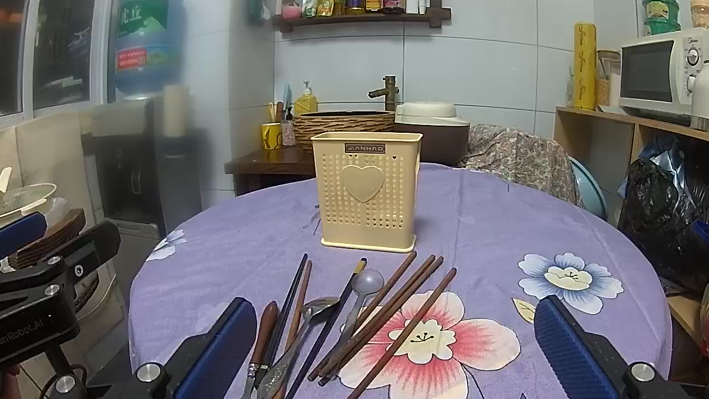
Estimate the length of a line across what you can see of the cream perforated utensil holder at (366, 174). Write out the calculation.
Actual span ≈ 13.1 cm
Edges: (318, 189), (415, 193)
Span in pixels = √((415 − 318)² + (193 − 189)²) = 97 px
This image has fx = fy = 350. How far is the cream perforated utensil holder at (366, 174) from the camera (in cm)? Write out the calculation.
Distance from the camera = focal length × actual span ÷ span in pixels = 350 × 13.1 ÷ 97 = 47.3 cm
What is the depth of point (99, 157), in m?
0.878
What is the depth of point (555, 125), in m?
1.414
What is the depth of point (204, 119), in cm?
111.1
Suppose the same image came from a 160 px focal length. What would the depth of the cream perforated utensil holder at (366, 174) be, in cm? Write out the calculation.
Distance from the camera = focal length × actual span ÷ span in pixels = 160 × 13.1 ÷ 97 = 21.6 cm
